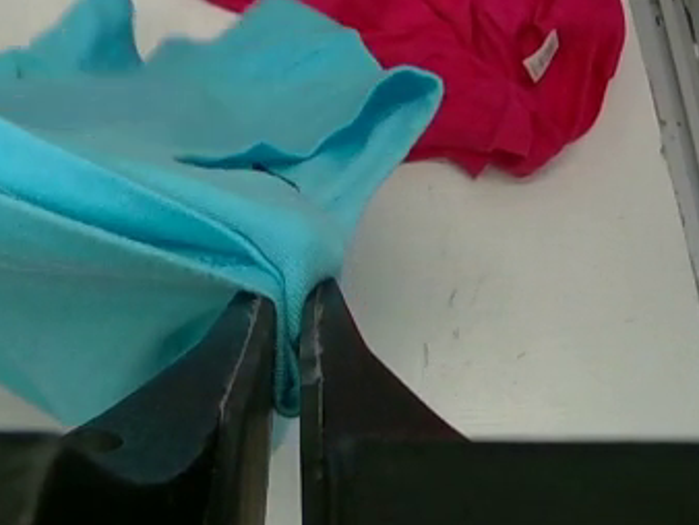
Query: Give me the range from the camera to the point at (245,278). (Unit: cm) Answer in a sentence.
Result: The distance between the lens and the point at (245,278) is 15.0 cm.
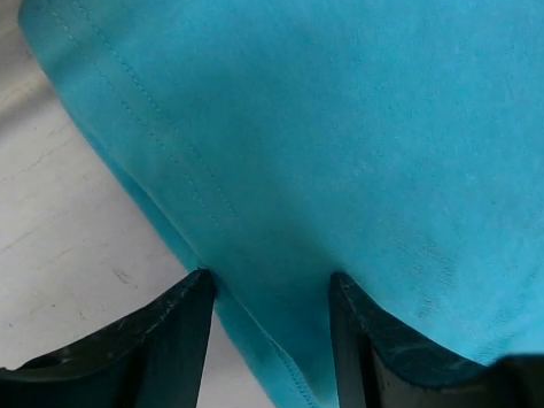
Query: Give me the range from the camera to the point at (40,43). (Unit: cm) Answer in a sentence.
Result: The distance between the lens and the point at (40,43) is 12.8 cm.
